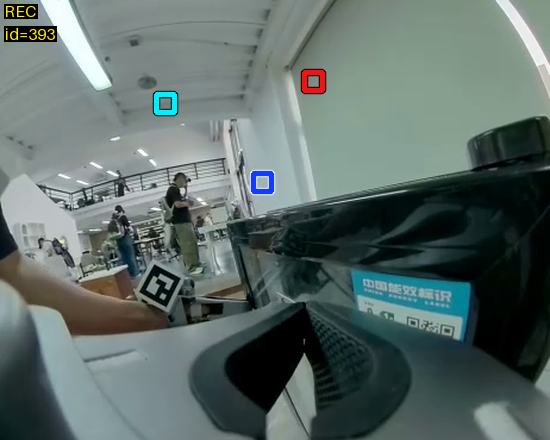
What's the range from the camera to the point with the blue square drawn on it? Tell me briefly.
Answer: Its depth is about 285 cm.
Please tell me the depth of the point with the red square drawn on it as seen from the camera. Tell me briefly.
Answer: Its depth is about 135 cm.
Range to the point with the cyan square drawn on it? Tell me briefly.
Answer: The depth is 227 cm.
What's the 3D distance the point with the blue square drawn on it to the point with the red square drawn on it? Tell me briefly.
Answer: Straight line: 171 cm.
